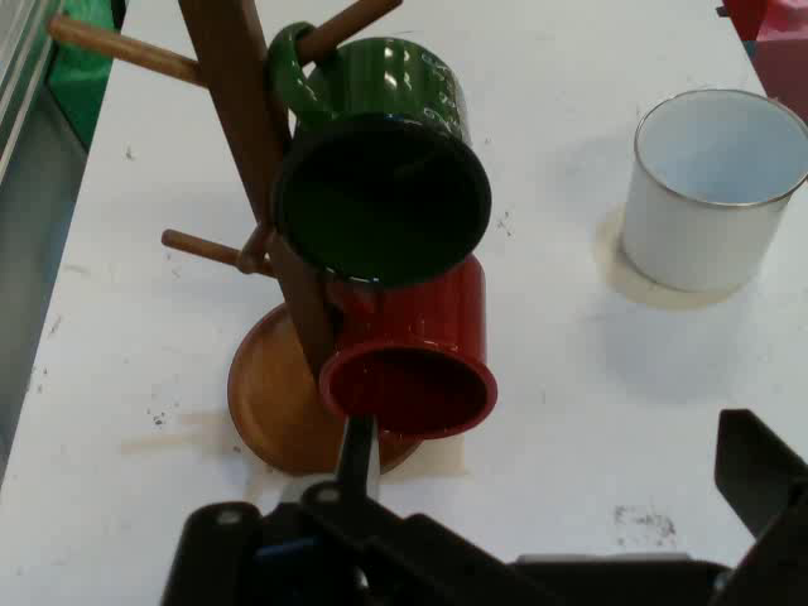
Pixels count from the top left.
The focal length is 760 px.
With pixel rows counted downward from the top edge, which has the smaller row number, the green mug located at 383,190 or the red mug located at 408,366?
the green mug
If this photo were printed on clear film and viewed from the front, would the white mug located at 720,154 be on the right or left of the red mug located at 408,366?
right
If this photo were mirrored horizontally, would the white mug located at 720,154 appear to the right or left of the red mug located at 408,366?
left
If the screen darkens row by row starting at the bottom, which of the red mug located at 408,366 or the green mug located at 383,190 goes dark first?
the red mug
